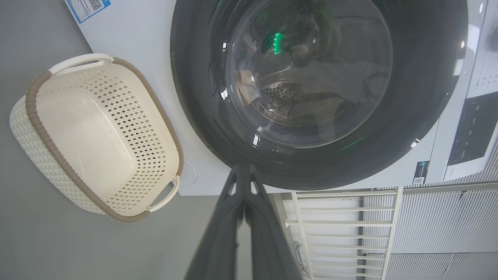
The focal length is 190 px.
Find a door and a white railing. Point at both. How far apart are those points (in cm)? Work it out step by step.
Door: at (194, 97), depth ≈ 37.4 cm
White railing: at (342, 225), depth ≈ 157.1 cm
Offset across the image ≈ 121.4 cm
Depth offset = 157.1 − 37.4 = 119.7 cm
Straight-line distance = √(offset across the image² + depth offset²) = √(121.4² + 119.7²) = 170.5 cm
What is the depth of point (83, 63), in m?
0.30
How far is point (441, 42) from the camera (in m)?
0.25
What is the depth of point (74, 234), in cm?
34.6
